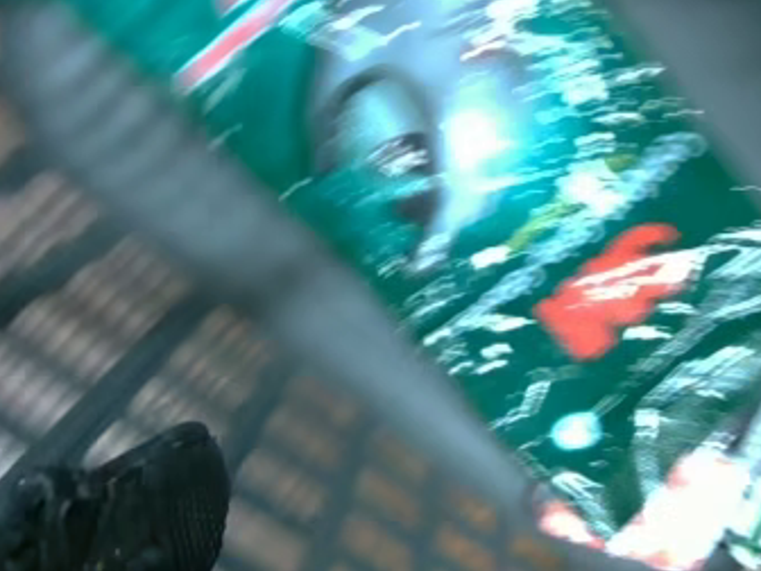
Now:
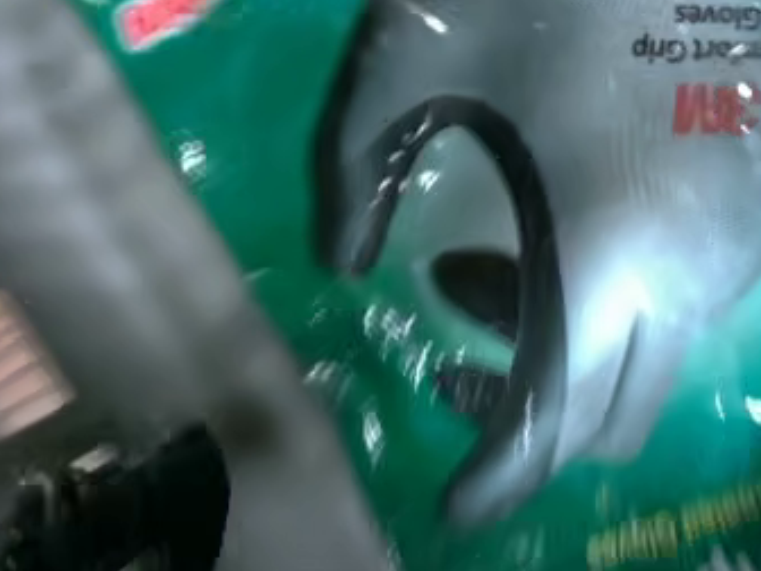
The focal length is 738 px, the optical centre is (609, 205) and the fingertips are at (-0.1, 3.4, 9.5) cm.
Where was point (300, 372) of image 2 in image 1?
[312, 239]
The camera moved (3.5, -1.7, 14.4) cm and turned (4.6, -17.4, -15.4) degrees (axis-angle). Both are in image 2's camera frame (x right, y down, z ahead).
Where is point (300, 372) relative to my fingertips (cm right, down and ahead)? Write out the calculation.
In image 1: (312, 239)
Lens distortion: small
With the camera's turn undone = (312, 239) rotated by (-4.6, 17.4, 15.4) degrees = (542, 248)
Disparity in x = 542 - 300 = 242 px
Pixels from centre = 542 - 609 = -67 px
Depth = (focal length × move right - pixels from centre × move ahead) / disparity = (738 × 3.5 - (-67) × 14.4) / 242 = (2583 - (-964.8)) / 242 = 3547.8 / 242 = 14.7 cm
Right of the camera = (x - centre x) × depth / focal length = (300 - 609) × 14.7 / 738 = -6.2 cm
Down from the camera = (y - centre y) × depth / focal length = (372 - 205) × 14.7 / 738 = 3.3 cm
Offset = (right, down, depth) - fingertips = (-6.2, 3.3, 14.7) - (-0.1, 3.4, 9.5) = (-6.1, -0.1, 5.2) cm
Would closing now pinch that exact spot? no
